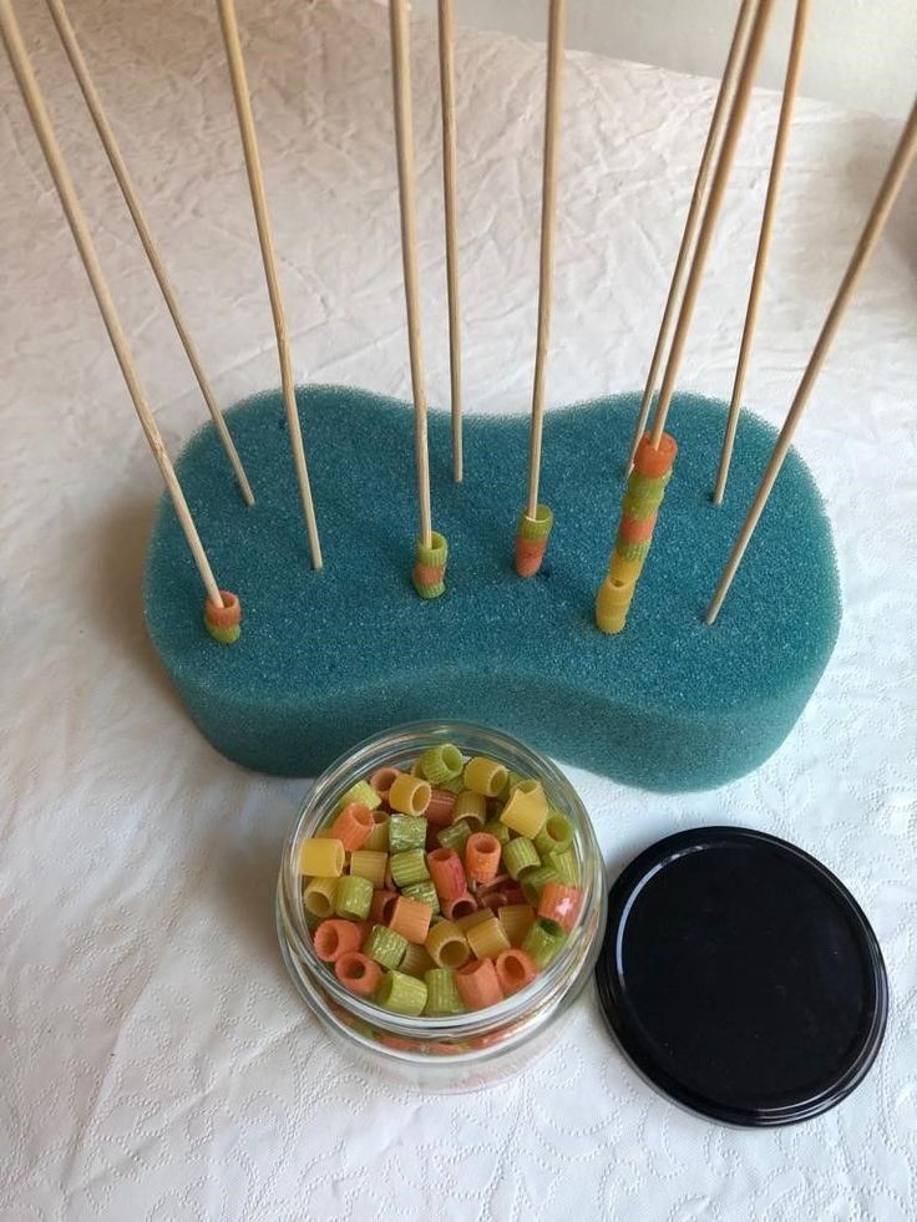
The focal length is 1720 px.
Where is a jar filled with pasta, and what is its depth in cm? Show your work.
Pixel: (441, 902)
Opposite edges: (439, 723), (444, 1089)
Size in pixels = sqrt((444 - 439)^2 + (1089 - 723)^2) = 366 px
Actual size: about 9.3 cm
Depth = focal length * actual size / size in pixels = 1720 * 9.3 / 366 = 43.7 cm
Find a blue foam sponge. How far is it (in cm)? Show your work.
Pixel: (489, 611)
Opposite edges: (150, 571), (837, 615)
Size in pixels = sqrt((837 - 150)^2 + (615 - 571)^2) = 688 px
Actual size: about 19.0 cm
Depth = focal length * actual size / size in pixels = 1720 * 19.0 / 688 = 47.5 cm
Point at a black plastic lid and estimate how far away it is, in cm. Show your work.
Pixel: (743, 977)
Opposite edges: (646, 852), (837, 1101)
Size in pixels = sqrt((837 - 646)^2 + (1101 - 852)^2) = 314 px
Actual size: about 8.2 cm
Depth = focal length * actual size / size in pixels = 1720 * 8.2 / 314 = 44.9 cm
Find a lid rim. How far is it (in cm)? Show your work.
Pixel: (646, 1051)
Opposite edges: (623, 870), (845, 1096)
Size in pixels = sqrt((845 - 623)^2 + (1096 - 870)^2) = 317 px
Actual size: about 8.2 cm
Depth = focal length * actual size / size in pixels = 1720 * 8.2 / 317 = 44.5 cm
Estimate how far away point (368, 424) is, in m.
0.513
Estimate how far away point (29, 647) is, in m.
0.512
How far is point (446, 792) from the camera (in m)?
0.453
